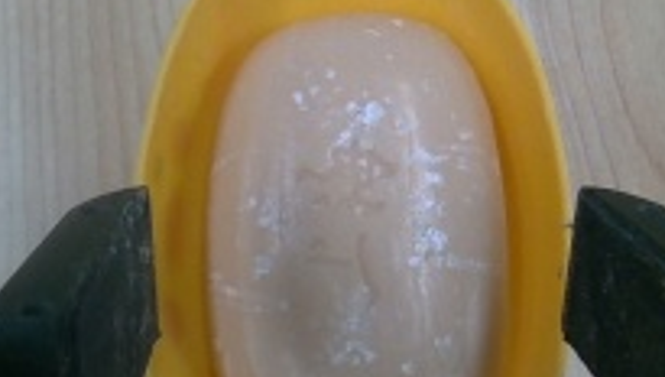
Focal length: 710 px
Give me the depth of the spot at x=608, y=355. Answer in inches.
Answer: 3.4 in
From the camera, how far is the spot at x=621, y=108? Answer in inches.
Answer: 7.4 in
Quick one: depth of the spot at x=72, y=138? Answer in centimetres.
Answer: 18.4 cm
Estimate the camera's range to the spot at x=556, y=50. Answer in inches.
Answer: 7.5 in
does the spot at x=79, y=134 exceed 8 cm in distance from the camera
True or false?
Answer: true
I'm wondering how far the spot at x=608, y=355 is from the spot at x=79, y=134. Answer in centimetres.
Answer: 14.4 cm
